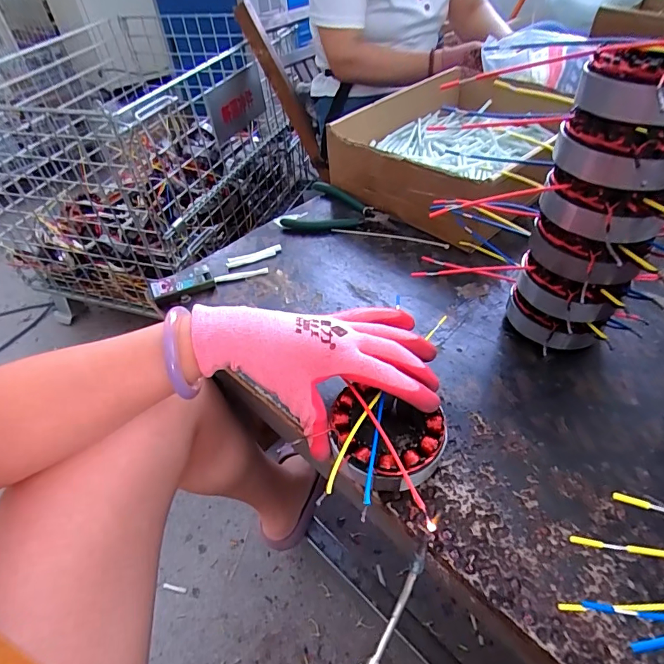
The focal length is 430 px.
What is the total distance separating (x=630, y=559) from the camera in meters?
0.283

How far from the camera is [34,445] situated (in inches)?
11.27

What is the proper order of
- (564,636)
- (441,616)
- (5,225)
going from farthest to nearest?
(5,225) > (441,616) > (564,636)

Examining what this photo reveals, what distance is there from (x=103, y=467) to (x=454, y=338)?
0.320 m

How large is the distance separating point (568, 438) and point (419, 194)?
306 millimetres

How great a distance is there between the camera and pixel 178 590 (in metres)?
0.784

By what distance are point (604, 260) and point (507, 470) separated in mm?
174

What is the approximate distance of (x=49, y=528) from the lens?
0.314 meters

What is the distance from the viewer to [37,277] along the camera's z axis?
4.056 feet

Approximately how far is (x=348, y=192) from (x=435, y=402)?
0.369 metres

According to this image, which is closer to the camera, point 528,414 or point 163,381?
point 163,381

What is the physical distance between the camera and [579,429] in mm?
350

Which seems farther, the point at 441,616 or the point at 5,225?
the point at 5,225

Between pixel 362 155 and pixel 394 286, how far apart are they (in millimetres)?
180

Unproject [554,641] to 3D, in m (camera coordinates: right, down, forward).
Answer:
(0.131, 0.182, 0.255)

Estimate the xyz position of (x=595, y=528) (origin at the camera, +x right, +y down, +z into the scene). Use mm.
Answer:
(181, 135, 298)

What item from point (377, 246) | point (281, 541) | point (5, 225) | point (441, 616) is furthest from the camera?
point (5, 225)

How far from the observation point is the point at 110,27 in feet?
4.820

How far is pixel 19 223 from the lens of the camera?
3.608ft

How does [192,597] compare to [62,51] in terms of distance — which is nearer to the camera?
[192,597]

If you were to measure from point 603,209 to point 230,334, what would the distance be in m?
0.272

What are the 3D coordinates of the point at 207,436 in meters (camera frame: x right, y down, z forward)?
(-0.119, 0.100, 0.415)

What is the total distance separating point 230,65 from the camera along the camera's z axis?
1311mm
